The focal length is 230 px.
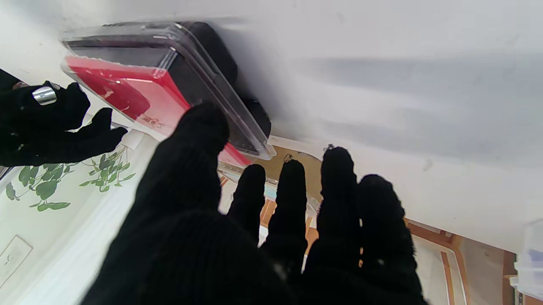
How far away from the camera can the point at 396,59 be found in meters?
0.127

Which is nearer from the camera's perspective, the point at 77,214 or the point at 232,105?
the point at 232,105

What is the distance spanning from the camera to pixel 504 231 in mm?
281

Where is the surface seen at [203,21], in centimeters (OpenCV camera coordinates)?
(-4.7, -8.8, 15.7)

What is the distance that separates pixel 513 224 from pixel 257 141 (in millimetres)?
303

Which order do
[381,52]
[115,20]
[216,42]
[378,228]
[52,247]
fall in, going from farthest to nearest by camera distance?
[52,247]
[115,20]
[216,42]
[381,52]
[378,228]

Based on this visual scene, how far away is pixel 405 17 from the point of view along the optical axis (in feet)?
0.348

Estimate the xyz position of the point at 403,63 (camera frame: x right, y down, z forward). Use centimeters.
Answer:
(7.3, -4.9, 12.8)

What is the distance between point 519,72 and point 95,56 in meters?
0.255

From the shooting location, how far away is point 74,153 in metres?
0.268

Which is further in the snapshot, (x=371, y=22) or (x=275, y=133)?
(x=275, y=133)

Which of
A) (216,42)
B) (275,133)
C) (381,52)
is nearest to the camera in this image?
(381,52)

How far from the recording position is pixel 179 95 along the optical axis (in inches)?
5.74

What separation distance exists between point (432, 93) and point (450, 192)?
15.9 centimetres

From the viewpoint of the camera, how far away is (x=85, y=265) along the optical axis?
610mm

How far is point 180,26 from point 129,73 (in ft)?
0.145

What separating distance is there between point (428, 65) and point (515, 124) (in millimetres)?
70

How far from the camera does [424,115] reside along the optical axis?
0.519ft

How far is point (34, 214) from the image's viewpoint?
0.743m

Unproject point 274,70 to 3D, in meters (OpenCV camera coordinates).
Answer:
(0.002, -0.061, 0.175)

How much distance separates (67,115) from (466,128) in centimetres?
37.6

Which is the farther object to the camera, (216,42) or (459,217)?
(459,217)

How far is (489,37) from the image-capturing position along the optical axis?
100 mm
